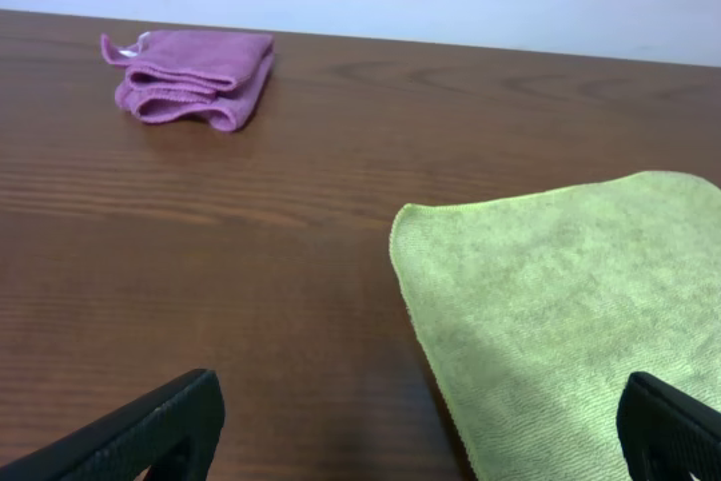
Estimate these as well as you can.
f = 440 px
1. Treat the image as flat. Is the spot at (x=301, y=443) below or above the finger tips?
Below.
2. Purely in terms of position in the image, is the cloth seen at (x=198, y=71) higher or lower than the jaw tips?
Higher.
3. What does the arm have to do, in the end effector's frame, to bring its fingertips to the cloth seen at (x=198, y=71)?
7.3 in left, 1.6 in up and 12.6 in forward.
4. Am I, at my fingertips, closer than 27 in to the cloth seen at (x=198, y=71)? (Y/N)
Y.
